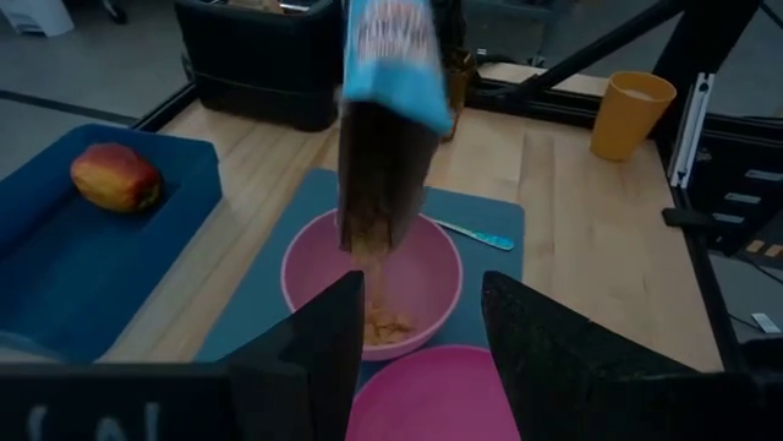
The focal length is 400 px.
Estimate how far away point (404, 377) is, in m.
0.33
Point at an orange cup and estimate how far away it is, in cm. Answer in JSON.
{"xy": [640, 93], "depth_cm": 54.4}
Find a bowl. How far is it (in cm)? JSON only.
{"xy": [422, 270], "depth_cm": 38.3}
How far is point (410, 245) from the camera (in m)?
0.39
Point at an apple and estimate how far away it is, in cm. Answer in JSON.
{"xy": [115, 178], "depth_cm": 42.9}
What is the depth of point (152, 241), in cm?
38.3
